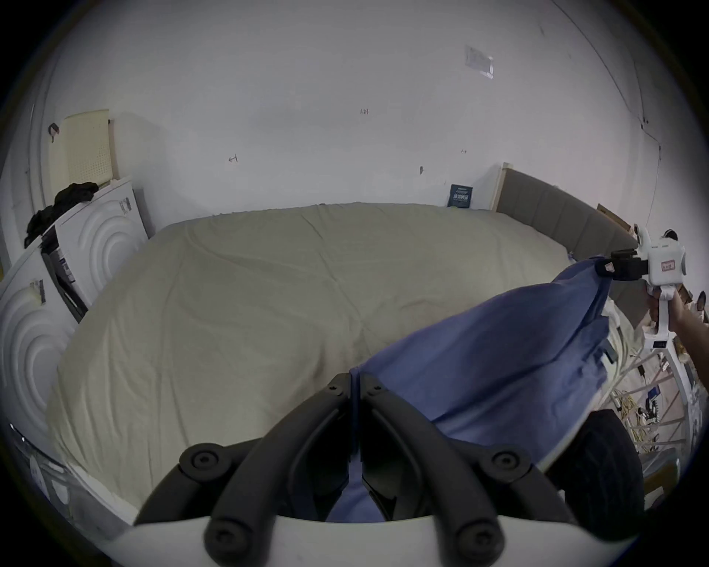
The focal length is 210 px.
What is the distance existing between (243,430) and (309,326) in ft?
0.694

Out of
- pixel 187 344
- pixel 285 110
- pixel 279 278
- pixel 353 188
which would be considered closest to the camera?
pixel 187 344

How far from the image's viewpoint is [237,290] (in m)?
0.432

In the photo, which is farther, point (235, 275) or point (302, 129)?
point (302, 129)

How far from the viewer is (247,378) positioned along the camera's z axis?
281mm

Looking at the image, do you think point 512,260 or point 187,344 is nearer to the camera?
point 187,344

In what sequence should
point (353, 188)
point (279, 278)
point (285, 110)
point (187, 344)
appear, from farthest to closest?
point (353, 188)
point (285, 110)
point (279, 278)
point (187, 344)

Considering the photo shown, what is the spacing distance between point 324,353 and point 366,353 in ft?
0.225

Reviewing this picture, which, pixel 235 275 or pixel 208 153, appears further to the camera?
pixel 208 153

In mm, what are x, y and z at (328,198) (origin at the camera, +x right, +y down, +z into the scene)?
(-139, -450, 1038)

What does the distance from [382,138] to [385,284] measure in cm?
84.5

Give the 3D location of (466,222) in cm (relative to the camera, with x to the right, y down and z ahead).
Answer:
(52.3, -28.9, 86.4)

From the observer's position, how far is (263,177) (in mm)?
900

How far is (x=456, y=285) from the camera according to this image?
0.481 m

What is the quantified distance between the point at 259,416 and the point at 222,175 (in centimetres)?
109.1

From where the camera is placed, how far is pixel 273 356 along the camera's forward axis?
317 mm

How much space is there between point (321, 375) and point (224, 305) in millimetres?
263

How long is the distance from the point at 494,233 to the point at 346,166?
0.777 metres

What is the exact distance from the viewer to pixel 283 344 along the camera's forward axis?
33.6 centimetres

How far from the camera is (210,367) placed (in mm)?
283

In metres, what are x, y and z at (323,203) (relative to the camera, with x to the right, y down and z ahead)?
(-0.163, -0.429, 1.048)

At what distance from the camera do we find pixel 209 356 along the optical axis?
30.0 centimetres

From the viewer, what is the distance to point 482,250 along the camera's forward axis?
0.642m
